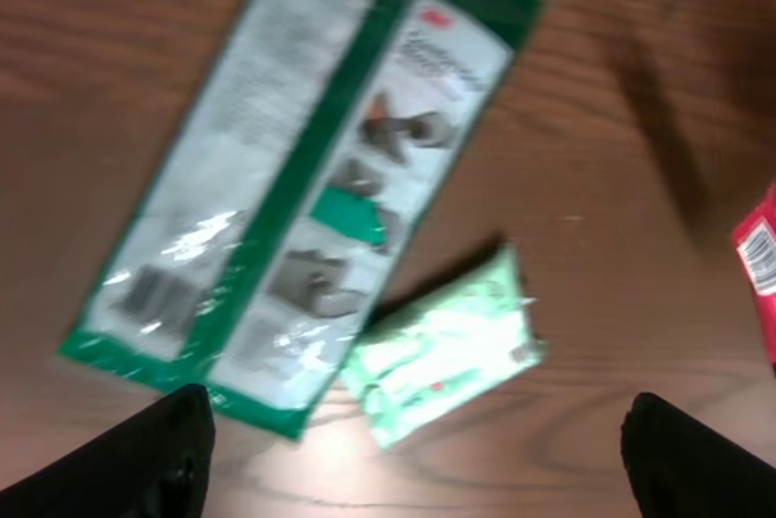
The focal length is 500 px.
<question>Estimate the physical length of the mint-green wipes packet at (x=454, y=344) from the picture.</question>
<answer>~116 millimeters</answer>
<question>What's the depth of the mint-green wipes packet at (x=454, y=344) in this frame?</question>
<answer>~300 millimeters</answer>
